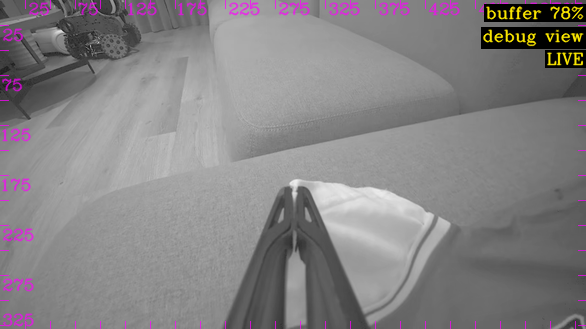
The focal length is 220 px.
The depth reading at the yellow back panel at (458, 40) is 55.1 centimeters.
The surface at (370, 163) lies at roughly 28.9 centimeters from the camera.
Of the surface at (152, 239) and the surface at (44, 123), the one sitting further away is the surface at (44, 123).
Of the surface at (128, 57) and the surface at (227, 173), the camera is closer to the surface at (227, 173).
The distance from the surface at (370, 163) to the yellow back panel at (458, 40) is 53.0 centimeters.
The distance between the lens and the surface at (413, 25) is 67.0 centimeters.
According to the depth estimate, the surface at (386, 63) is 59.2 centimeters from the camera.
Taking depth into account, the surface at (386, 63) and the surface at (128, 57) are 234.3 centimeters apart.
